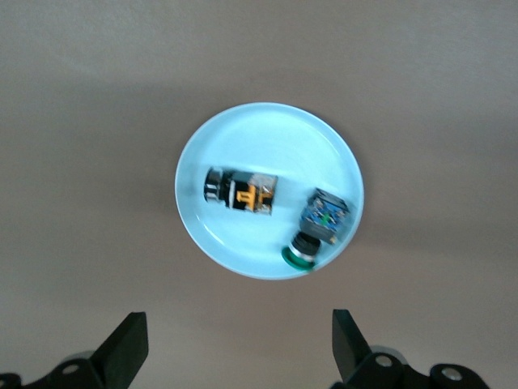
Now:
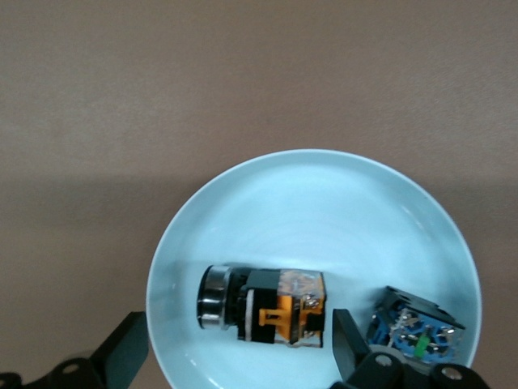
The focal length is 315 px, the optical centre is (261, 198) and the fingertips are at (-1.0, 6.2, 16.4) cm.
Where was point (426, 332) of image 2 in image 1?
[328, 212]
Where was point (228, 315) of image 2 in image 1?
[220, 194]
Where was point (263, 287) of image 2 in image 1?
[240, 180]
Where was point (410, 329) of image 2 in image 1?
[320, 209]
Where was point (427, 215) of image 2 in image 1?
[341, 147]
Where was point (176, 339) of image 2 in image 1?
[192, 207]
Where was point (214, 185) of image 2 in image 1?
[216, 120]
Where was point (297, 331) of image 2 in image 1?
[257, 205]
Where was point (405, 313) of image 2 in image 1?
[318, 201]
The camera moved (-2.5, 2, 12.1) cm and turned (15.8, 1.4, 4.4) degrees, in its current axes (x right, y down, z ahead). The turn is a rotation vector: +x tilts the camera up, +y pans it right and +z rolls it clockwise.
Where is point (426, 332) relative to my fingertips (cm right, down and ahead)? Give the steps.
In image 1: (328, 212)
Lens distortion: small
With the camera's turn undone = (328, 212) rotated by (-15.8, -1.4, -4.4) degrees = (327, 297)
Disparity in x = 327 - 426 = -99 px
Pixels from centre = 327 - 261 = 66 px
Depth = (focal length * move right - pixels from centre * move ahead) / disparity = (315 * (-2.5) - 66 * 12.1) / (-99) = (-787.5 - 798.6) / (-99) = -1586.1 / (-99) = 16.0 cm
Right of the camera: about 8.5 cm
Down from the camera: about 7.0 cm
From the fingertips = (right, down, depth) - fingertips = (8.5, 7.0, 16.0) - (-1.0, 6.2, 16.4) = (9.5, 0.8, -0.4) cm
Would the fingertips close on that exact spot? no
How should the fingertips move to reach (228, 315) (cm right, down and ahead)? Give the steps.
In image 1: (220, 194)
Lens distortion: small
With the camera's turn undone = (220, 194) rotated by (-15.8, -1.4, -4.4) degrees = (214, 287)
Disparity in y = 287 - 315 = -28 px
Pixels from centre = 287 - 198 = 89 px
Depth = (focal length * move down - pixels from centre * move ahead) / disparity = (315 * 2 - 89 * 12.1) / (-28) = (630 - 1076.9) / (-28) = -446.9 / (-28) = 16.0 cm
Right of the camera = (x - centre x) * depth / focal length = (228 - 261) * 16.0 / 315 = -1.7 cm
Down from the camera = (y - centre y) * depth / focal length = (315 - 198) * 16.0 / 315 = 5.9 cm
From the fingertips = (right, down, depth) - fingertips = (-1.7, 5.9, 16.0) - (-1.0, 6.2, 16.4) = (-0.7, -0.3, -0.4) cm
Would the fingertips close on that exact spot? yes
